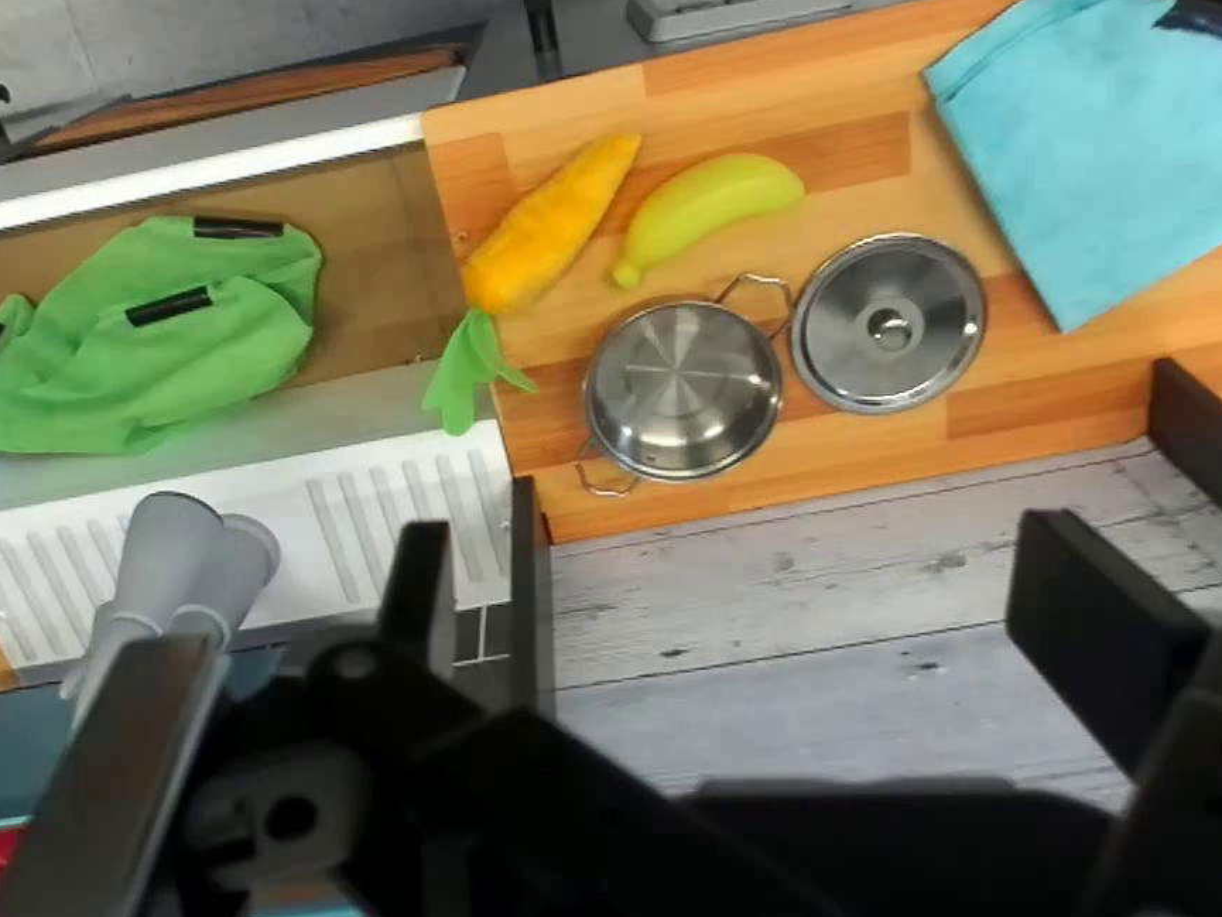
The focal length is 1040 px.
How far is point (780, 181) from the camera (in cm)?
46.8
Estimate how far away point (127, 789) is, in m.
0.092
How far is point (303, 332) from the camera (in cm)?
56.4
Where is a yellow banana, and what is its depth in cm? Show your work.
Pixel: (740, 185)
Opposite edges: (625, 245), (782, 165)
Size in the image = √((782 - 625)² + (245 - 165)²) = 176 px
Actual size ≈ 7.9 cm
Depth = focal length · actual size / size in the image = 1040 · 7.9 / 176 = 46.7 cm
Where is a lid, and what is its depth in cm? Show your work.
Pixel: (885, 336)
Opposite edges: (793, 324), (983, 324)
Size in the image = 983 - 793 = 190 px
Actual size ≈ 9.3 cm
Depth = focal length · actual size / size in the image = 1040 · 9.3 / 190 = 50.9 cm
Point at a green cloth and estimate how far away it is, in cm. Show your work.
Pixel: (93, 383)
Opposite edges: (96, 252), (181, 428)
Size in the image = √((181 - 96)² + (428 - 252)²) = 195 px
Actual size ≈ 11.0 cm
Depth = focal length · actual size / size in the image = 1040 · 11.0 / 195 = 58.7 cm
